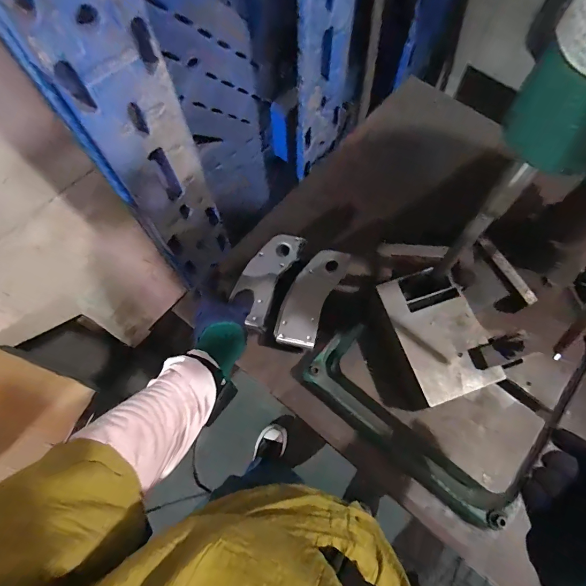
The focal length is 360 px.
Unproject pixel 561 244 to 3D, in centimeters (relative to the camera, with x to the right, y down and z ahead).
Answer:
(42.4, -7.6, 55.7)

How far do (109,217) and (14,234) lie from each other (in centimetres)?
20.5

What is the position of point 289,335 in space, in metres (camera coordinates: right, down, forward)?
(-0.004, 0.070, 0.587)

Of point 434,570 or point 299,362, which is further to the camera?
point 434,570

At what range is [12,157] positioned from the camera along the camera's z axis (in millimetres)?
658

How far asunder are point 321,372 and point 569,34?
18.86 inches

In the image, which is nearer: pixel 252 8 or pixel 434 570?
pixel 252 8

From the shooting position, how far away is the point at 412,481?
55.4 centimetres

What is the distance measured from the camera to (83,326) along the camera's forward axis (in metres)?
1.168

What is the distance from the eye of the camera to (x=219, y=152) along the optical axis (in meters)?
0.917

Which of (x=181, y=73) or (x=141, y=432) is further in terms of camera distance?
(x=181, y=73)

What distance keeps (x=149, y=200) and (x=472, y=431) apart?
0.681m

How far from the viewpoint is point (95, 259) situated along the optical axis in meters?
0.931

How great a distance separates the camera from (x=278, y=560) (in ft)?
0.754

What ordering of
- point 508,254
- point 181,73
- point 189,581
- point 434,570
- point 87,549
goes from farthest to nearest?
point 434,570 > point 181,73 > point 508,254 > point 87,549 > point 189,581

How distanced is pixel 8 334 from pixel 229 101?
70.3 cm

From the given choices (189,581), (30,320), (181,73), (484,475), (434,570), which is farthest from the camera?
(434,570)

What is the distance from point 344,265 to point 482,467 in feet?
1.210

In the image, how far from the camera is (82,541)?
229mm

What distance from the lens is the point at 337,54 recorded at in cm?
79.8

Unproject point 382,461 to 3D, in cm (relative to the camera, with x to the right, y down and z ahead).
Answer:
(14.7, 27.6, 57.4)

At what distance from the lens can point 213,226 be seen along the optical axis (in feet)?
2.841

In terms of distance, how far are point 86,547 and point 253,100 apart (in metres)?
0.898
